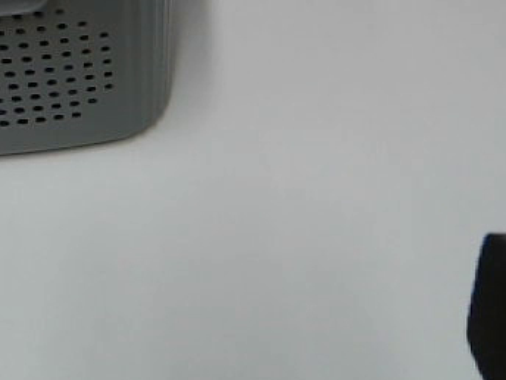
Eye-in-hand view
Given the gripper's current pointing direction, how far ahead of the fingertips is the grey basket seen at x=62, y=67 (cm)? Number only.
27
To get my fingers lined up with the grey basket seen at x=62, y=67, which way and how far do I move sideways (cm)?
6 left
